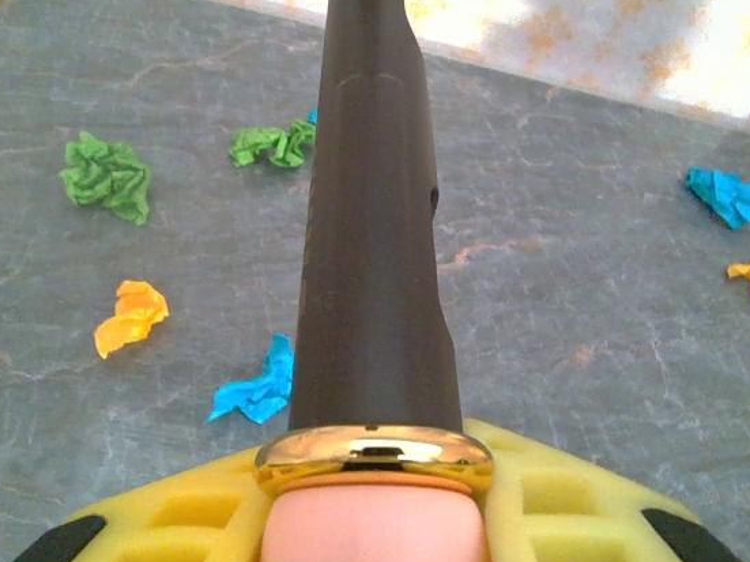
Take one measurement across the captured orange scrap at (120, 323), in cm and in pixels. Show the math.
Physical size ~ 4.7 cm
Opposite edges: (97, 349), (154, 289)
Size in pixels = sqrt((154 - 97)**2 + (349 - 289)**2) = 83 px
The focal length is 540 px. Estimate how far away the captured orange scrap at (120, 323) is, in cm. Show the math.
Depth = focal length * physical size / size in pixels = 540 * 4.7 / 83 = 30.6 cm
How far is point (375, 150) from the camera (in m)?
0.086
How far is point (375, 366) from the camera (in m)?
0.068
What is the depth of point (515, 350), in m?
0.373
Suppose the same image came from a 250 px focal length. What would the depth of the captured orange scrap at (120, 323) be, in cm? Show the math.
Depth = focal length * physical size / size in pixels = 250 * 4.7 / 83 = 14.2 cm
